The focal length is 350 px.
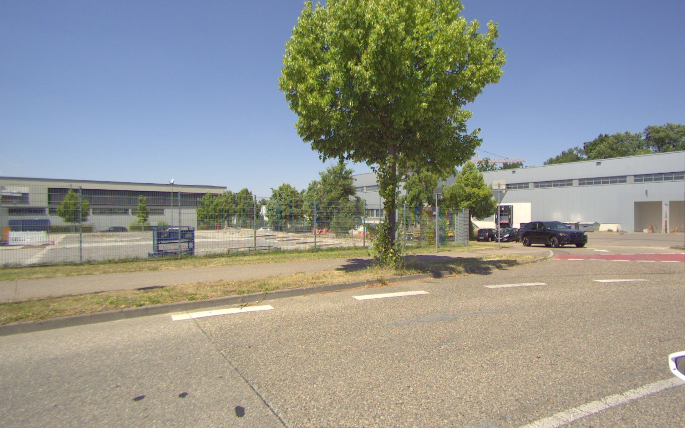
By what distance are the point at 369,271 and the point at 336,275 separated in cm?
90

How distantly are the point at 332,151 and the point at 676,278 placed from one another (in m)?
8.59

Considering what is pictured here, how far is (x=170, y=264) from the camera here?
9.29 metres

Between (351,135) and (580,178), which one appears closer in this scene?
(351,135)

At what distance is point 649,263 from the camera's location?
10.7 meters

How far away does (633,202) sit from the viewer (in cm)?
5273

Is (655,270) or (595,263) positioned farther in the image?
(595,263)

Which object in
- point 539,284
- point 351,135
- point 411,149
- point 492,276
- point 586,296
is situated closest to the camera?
point 586,296

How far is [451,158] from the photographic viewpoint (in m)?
9.76

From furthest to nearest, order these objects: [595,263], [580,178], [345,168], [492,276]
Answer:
[580,178] → [345,168] → [595,263] → [492,276]

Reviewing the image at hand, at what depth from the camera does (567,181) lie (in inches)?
2565

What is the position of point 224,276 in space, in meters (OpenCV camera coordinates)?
(-2.69, 1.30, 7.85)

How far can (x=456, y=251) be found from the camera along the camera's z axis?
14.3 m

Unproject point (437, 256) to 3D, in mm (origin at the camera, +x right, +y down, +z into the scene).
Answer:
(3040, 1267, 11523)

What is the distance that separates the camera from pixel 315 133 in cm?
795

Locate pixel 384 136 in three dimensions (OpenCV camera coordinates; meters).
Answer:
(0.97, -1.90, 8.63)

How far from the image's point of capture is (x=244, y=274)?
8.14m

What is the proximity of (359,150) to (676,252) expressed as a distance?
13.5m

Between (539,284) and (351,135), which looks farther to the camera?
(351,135)

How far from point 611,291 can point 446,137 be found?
494 cm

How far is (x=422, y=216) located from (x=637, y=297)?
22.7 m

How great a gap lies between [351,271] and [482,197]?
37.8 metres

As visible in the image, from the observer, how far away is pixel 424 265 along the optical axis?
8.47 metres
